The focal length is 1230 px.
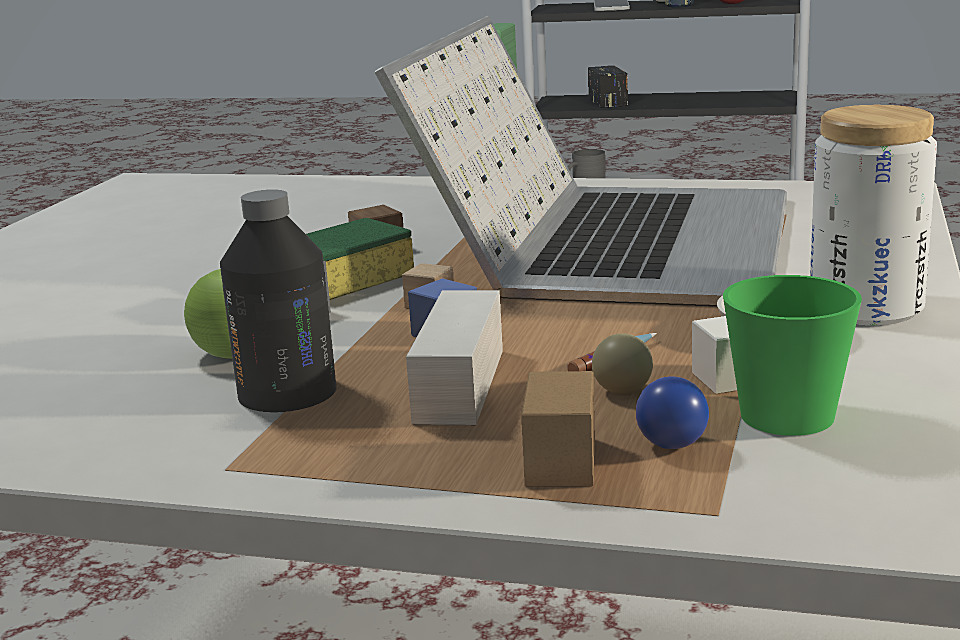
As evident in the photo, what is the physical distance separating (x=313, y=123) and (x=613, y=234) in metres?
4.24

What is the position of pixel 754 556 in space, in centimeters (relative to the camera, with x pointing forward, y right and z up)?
(61.7, 13.7, -11.8)

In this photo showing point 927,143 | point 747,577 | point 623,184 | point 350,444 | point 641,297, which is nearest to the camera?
point 747,577

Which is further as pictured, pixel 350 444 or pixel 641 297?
pixel 641 297

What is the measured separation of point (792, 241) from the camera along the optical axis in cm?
110.6

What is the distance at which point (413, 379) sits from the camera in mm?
773

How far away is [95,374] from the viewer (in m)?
0.90

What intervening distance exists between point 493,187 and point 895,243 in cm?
34.7

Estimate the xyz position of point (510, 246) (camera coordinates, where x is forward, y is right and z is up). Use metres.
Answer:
(1.047, 0.026, 0.062)

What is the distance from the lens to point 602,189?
4.155 feet

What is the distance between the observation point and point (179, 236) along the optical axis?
1.24 metres

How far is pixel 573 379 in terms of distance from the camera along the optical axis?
723mm

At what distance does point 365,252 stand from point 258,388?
0.25 meters

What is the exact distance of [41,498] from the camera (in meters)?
0.72

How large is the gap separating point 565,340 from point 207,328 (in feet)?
0.85

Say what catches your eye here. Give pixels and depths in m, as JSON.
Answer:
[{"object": "sponge", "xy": [363, 254], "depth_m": 1.035}, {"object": "ball", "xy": [622, 363], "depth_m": 0.787}]

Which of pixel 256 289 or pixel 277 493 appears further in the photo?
pixel 256 289

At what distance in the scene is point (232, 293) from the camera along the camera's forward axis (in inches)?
31.29
